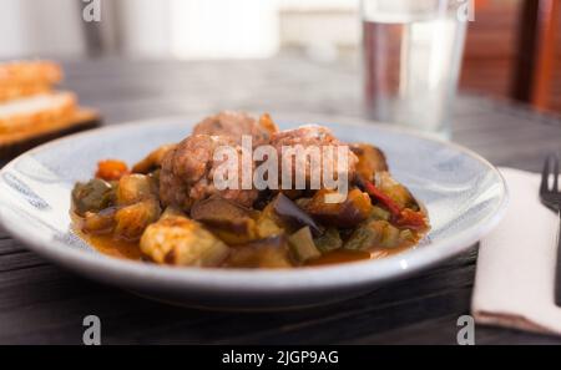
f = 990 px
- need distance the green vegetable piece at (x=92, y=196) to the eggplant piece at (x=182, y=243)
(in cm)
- Somewhere around 11.0cm.
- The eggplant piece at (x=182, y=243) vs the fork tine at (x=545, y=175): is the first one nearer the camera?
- yep
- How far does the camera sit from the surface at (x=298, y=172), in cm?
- Approximately 48.1cm.
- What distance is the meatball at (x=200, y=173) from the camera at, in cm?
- Its depth is about 47.3cm.
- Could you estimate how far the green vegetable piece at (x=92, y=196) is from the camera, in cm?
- It's roughly 51.9cm from the lens.
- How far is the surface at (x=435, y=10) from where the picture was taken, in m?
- The surface at (x=435, y=10) sits about 0.688m away.
